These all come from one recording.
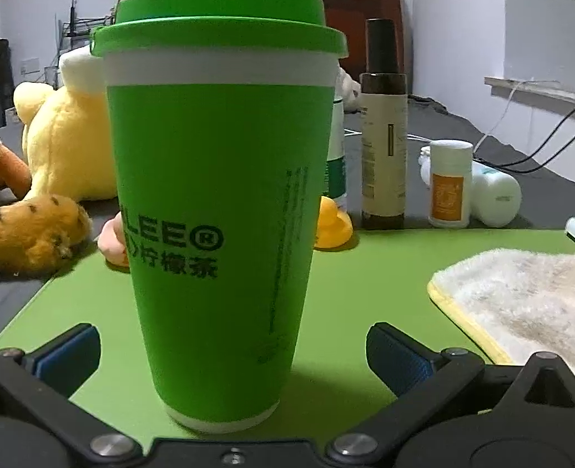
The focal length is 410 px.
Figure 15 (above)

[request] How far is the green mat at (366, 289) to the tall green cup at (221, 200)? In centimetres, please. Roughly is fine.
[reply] About 19cm.
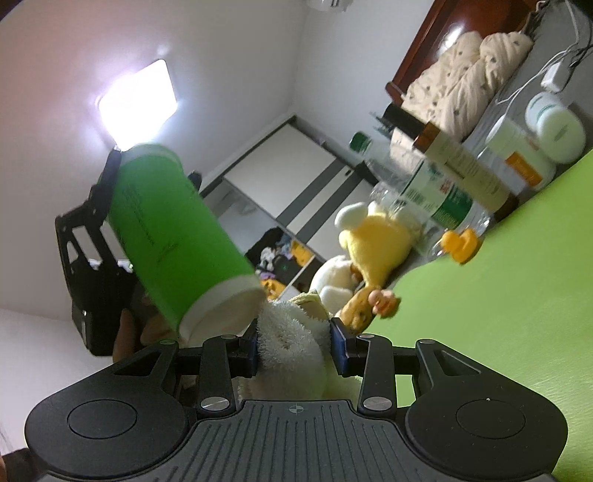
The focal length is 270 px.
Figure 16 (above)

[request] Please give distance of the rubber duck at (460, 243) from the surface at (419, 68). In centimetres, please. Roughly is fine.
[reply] Looks like 195cm.
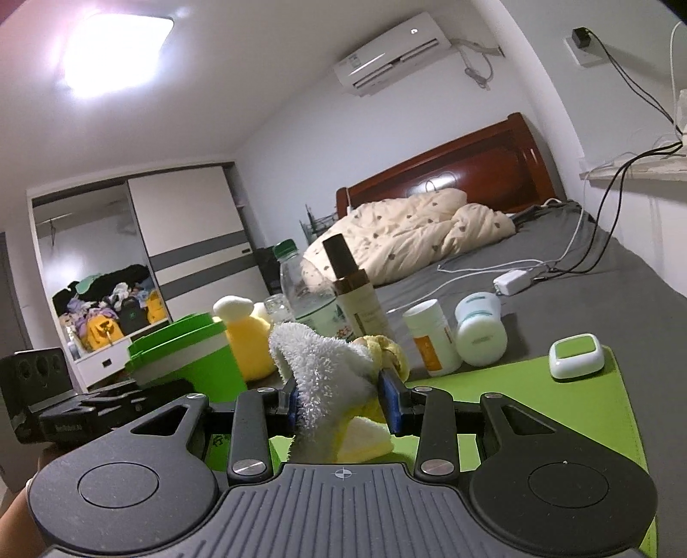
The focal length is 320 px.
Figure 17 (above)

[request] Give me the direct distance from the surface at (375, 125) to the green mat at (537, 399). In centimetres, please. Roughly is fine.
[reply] Straight line: 224cm.
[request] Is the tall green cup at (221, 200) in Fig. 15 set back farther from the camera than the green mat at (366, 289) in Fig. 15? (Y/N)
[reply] N
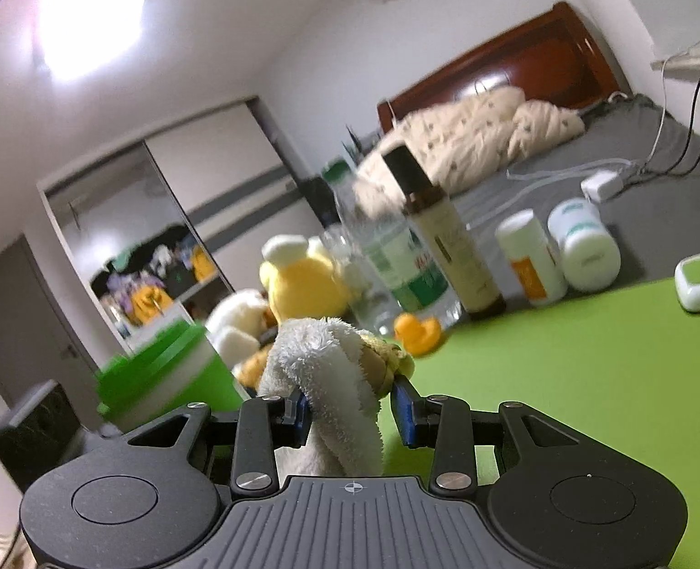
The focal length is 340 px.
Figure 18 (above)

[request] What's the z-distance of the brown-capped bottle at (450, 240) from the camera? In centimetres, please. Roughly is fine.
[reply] It's roughly 31cm from the lens.
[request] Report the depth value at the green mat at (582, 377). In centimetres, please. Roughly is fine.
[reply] Looks like 18cm.
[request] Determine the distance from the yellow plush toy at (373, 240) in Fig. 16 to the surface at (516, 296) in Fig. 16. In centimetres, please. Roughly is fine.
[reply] My estimate is 39cm.
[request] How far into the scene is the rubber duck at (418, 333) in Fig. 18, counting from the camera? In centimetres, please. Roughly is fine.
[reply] Roughly 34cm.
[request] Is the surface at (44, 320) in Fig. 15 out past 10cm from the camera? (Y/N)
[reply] Y
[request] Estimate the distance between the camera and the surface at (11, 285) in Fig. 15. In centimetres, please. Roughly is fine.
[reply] Approximately 25cm.
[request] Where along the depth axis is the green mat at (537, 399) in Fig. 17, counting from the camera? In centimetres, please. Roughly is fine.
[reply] About 22cm.
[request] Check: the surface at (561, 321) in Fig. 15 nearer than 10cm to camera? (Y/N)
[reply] N
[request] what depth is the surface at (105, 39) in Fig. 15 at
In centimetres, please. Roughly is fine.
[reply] Approximately 10cm.
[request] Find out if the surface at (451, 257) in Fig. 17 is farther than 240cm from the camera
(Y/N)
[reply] N
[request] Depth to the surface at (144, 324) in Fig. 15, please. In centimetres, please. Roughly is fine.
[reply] 15cm.
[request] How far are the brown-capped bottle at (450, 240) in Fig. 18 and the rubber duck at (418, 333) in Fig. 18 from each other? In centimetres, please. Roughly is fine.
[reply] Just about 10cm.
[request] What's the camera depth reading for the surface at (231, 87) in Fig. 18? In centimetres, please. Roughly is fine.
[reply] It's 238cm away.
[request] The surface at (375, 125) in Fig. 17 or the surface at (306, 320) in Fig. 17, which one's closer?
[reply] That would be the surface at (306, 320) in Fig. 17.
